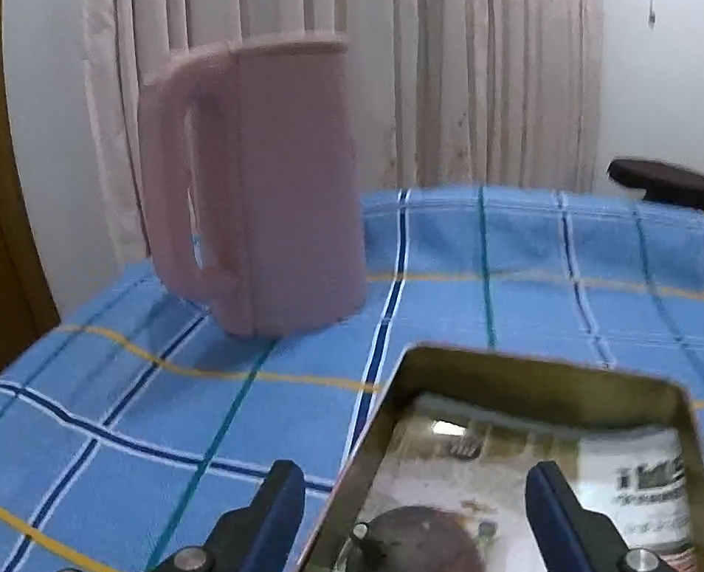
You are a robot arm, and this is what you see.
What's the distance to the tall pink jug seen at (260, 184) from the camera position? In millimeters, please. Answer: Estimated at 296 mm.
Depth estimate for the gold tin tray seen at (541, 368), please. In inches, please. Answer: The gold tin tray seen at (541, 368) sits about 8.3 in away.
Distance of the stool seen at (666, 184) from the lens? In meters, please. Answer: 1.689 m or so.
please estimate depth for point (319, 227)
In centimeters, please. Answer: I'd estimate 32.5 cm.
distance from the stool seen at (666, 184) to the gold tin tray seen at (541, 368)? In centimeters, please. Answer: I'd say 205.9 cm.
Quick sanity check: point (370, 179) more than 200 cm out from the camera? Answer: no
